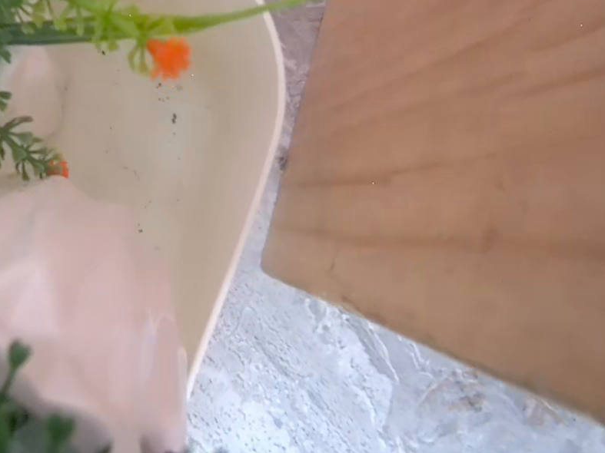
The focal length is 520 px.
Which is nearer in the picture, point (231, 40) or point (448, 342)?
point (448, 342)

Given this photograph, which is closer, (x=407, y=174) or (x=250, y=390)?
(x=407, y=174)

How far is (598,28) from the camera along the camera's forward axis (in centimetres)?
10.6

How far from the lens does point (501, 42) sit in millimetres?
128

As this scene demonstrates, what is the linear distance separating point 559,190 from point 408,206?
0.144 feet

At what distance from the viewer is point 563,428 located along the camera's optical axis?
29.3 cm

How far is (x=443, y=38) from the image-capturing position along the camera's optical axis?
0.15 metres

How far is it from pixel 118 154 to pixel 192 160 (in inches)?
1.30

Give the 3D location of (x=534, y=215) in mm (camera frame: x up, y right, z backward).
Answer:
(2, 38, -110)

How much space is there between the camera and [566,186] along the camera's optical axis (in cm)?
10.5

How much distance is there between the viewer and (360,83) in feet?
0.63

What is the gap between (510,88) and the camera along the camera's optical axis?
0.403ft

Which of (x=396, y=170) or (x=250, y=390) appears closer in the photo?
(x=396, y=170)

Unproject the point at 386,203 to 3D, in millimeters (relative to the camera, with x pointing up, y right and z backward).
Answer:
(7, 20, -158)

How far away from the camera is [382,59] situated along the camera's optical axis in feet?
0.59

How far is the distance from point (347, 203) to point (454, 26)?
0.188 feet

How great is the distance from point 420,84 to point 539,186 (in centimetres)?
5.4

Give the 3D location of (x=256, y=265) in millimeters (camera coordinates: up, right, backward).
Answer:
(-16, -22, -240)

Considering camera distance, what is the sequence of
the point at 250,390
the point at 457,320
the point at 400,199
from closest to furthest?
the point at 457,320
the point at 400,199
the point at 250,390

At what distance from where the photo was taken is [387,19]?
183 mm

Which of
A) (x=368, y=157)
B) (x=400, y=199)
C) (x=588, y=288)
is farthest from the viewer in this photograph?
(x=368, y=157)

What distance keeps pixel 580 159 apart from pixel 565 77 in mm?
16

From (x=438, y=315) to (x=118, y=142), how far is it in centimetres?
14.5
